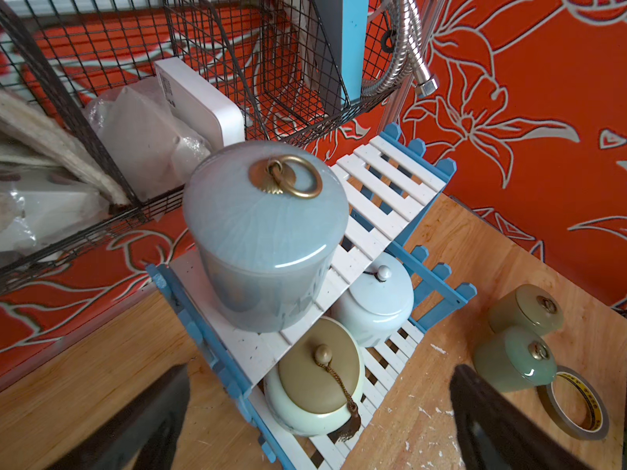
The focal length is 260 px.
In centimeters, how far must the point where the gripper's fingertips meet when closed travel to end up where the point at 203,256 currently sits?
6.6

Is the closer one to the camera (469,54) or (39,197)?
(39,197)

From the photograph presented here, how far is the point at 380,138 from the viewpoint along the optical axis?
32.6 centimetres

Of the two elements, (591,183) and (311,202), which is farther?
(591,183)

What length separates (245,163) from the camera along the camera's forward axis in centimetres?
12.4

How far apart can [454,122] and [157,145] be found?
2.387 ft

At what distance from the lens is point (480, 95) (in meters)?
0.620

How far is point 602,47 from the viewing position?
1.495 ft

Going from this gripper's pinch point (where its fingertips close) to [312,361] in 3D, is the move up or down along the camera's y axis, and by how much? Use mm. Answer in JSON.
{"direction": "down", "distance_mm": 87}

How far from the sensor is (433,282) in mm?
389

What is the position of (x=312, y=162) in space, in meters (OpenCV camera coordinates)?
(0.000, -0.035, 0.133)

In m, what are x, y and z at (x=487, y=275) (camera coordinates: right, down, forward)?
(0.388, 0.084, 0.585)

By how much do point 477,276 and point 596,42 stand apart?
45.3cm

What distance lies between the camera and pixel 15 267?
0.453 ft

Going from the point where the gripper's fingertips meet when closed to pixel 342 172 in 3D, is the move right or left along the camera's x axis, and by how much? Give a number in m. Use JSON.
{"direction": "right", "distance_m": 0.030}

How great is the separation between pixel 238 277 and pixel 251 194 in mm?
34

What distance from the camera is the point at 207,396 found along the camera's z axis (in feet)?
1.255

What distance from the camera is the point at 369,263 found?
22.4 centimetres

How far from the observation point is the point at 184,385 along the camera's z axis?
0.096 m

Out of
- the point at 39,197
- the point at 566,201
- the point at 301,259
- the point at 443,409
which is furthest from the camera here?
the point at 566,201

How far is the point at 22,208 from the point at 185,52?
216 millimetres

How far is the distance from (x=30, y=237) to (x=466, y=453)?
0.221 m

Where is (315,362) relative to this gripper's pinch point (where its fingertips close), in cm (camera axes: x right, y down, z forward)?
(0.1, 8.8, 20.8)

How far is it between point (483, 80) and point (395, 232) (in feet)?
1.924

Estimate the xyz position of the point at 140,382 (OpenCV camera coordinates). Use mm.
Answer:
(-243, 193, 380)

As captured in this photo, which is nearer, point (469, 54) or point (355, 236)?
point (355, 236)

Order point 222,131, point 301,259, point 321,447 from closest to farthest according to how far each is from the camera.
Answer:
point 301,259
point 222,131
point 321,447
